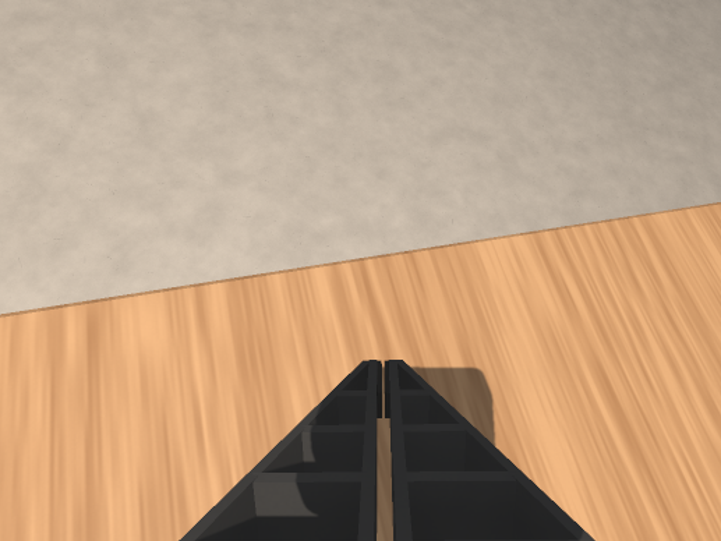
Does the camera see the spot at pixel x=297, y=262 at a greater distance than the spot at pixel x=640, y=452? yes
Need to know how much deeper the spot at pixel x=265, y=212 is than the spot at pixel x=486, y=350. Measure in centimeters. 75.9
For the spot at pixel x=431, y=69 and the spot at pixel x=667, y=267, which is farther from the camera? spot at pixel x=431, y=69
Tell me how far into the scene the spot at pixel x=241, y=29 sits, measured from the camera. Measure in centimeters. 111.9
